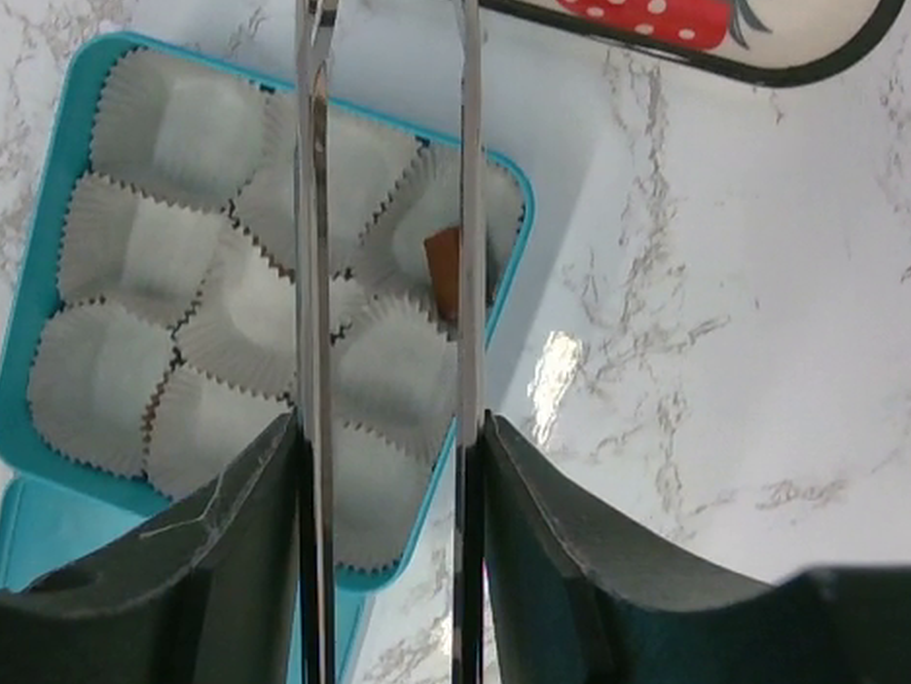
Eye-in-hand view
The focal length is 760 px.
How far must the end effector move forward until its tips are level with the marble at (760, 342)? No need to be exact.
=> 126 mm
The marble at (760, 342) — left of the gripper or not? Yes or no?
=> No
